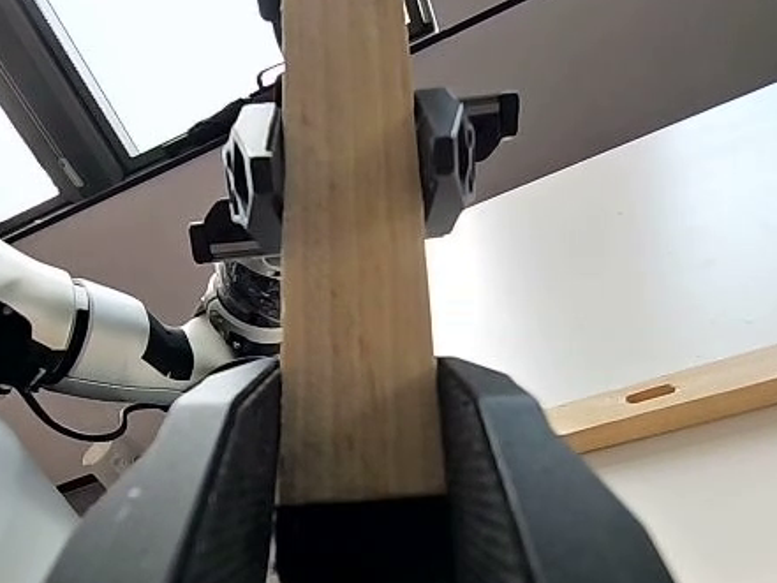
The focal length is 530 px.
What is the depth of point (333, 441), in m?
0.098
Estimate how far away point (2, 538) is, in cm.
25.0
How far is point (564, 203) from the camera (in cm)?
69.9
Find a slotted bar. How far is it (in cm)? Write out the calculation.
Position in the image: (696, 386)
Opposite edges: (694, 366), (709, 421)
Size in pixels = √((709 - 694)² + (421 - 366)²) = 57 px
True size ≈ 3.9 cm
Depth = focal length × true size / size in pixels = 530 × 3.9 / 57 = 36.3 cm
